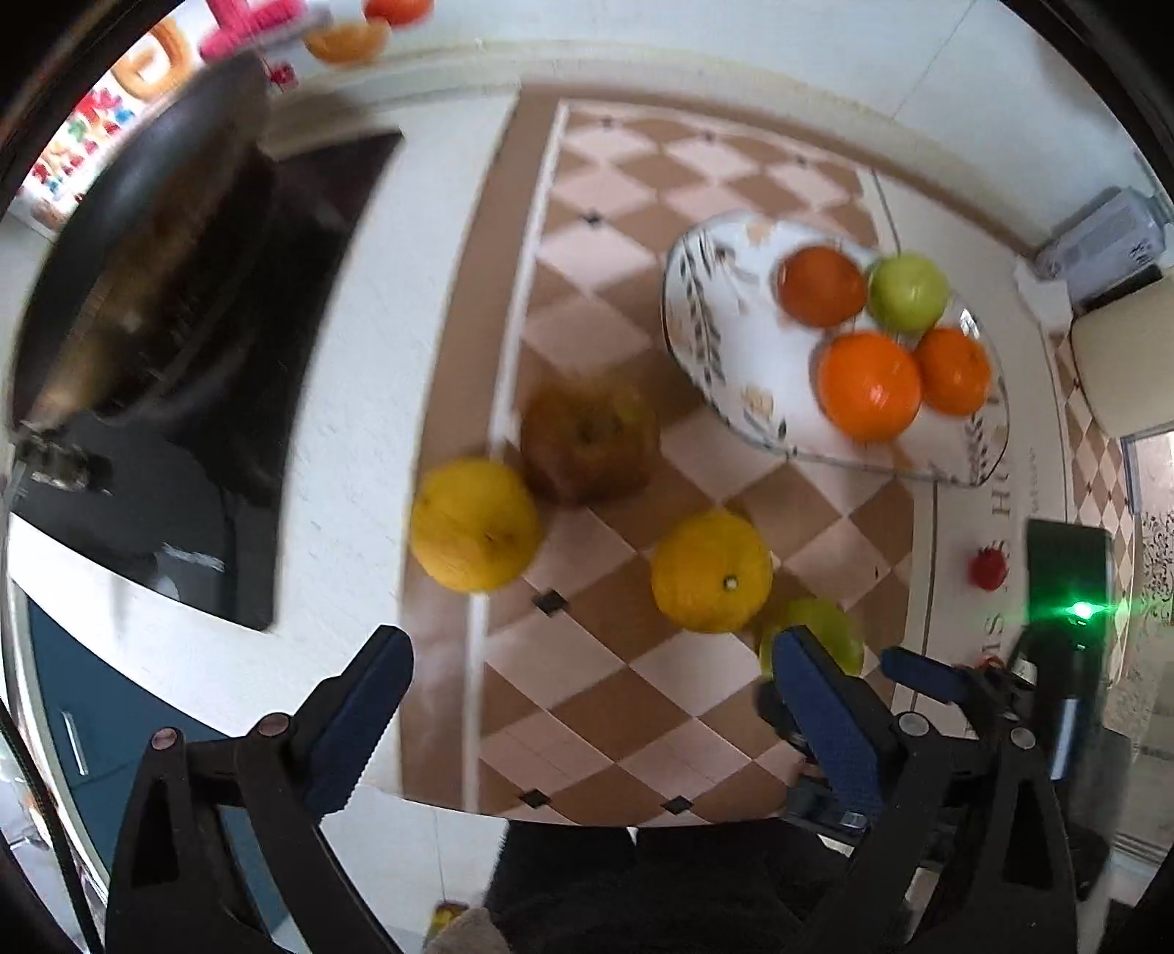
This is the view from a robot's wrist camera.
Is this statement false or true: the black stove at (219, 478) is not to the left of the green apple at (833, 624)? False
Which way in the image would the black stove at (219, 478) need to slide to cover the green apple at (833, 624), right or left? Right
